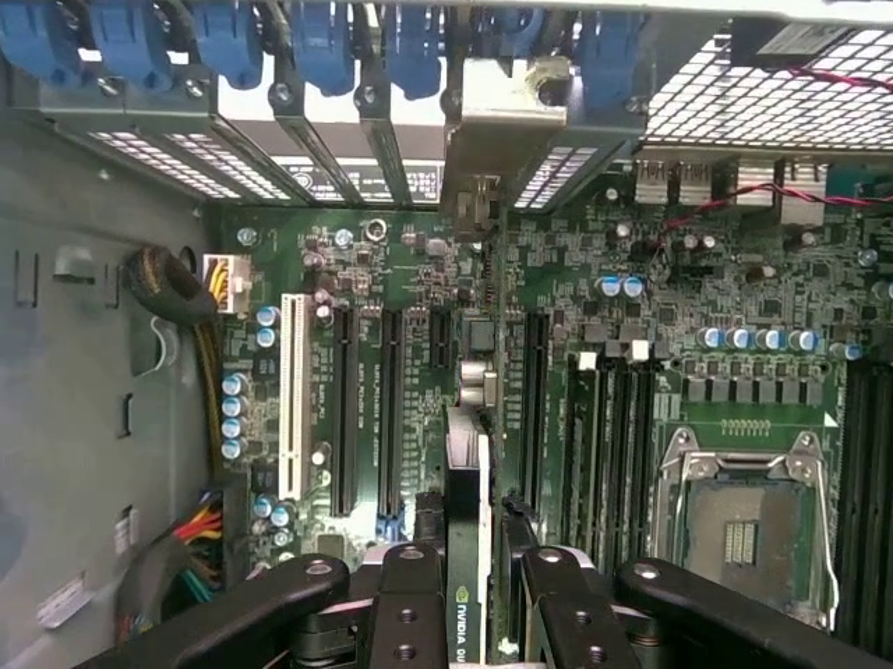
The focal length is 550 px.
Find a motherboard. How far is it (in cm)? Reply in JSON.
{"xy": [670, 279], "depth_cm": 23.8}
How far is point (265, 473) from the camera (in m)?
0.237
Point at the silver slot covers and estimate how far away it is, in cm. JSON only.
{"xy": [336, 167], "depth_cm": 17.7}
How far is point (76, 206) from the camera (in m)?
0.152
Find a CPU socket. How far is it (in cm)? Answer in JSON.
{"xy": [740, 523], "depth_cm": 24.2}
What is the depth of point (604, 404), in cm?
23.7
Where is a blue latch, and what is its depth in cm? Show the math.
Pixel: (323, 42)
Edges: (294, 50), (351, 45)
Size in pixels = √((351 - 294)² + (50 - 45)²) = 57 px
Real size ≈ 1.2 cm
Distance from the camera = focal length × real size / size in pixels = 550 × 1.2 / 57 = 11.6 cm
